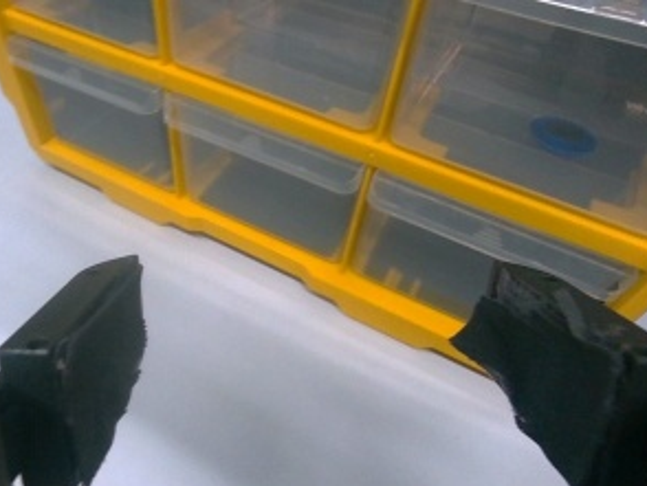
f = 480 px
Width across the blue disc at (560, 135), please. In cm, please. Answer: Approximately 1.3 centimeters.
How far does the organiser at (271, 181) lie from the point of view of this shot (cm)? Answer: Approximately 27.4 centimeters.
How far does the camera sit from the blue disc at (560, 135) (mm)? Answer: Approximately 178 millimeters.
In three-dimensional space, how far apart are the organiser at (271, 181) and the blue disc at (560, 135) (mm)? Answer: Approximately 143 millimeters.
